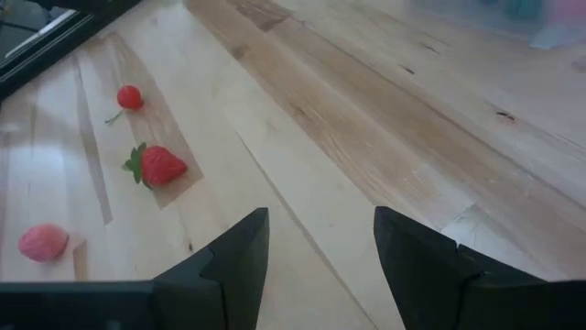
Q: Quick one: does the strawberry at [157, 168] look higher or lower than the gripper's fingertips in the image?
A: In the image, the strawberry at [157, 168] appears higher than the gripper's fingertips.
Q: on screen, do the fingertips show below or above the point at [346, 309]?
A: The fingertips appear above the point at [346, 309] in the photo.
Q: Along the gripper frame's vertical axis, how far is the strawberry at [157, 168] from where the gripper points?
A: You'd move 3.1cm down.
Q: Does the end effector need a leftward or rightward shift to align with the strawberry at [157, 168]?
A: Left!
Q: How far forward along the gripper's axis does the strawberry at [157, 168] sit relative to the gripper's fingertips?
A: Looks like 13.2cm.
